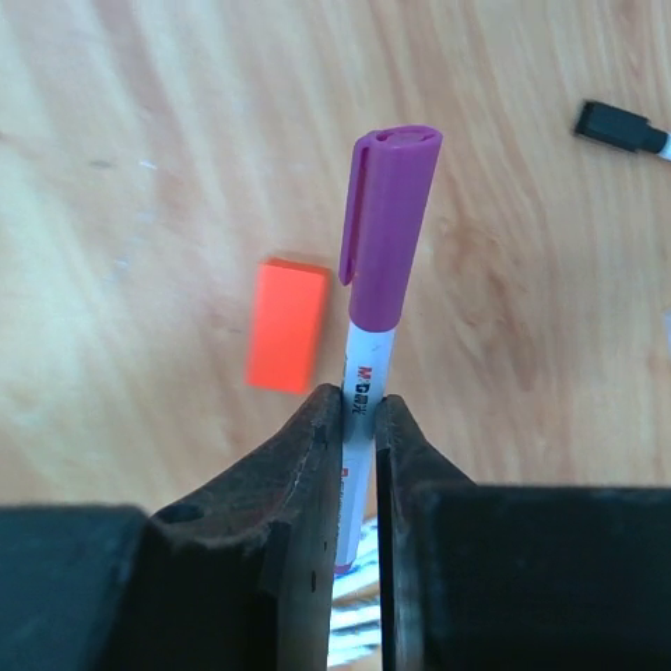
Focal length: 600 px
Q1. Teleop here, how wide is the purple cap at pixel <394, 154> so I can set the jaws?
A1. 1.4cm

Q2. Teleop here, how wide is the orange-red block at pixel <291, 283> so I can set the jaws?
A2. 2.5cm

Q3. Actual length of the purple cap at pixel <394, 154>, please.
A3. 3.9cm

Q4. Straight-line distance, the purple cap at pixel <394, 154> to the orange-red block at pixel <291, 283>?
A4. 13.4cm

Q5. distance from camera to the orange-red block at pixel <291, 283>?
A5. 22.7cm

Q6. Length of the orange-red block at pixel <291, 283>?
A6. 5.1cm

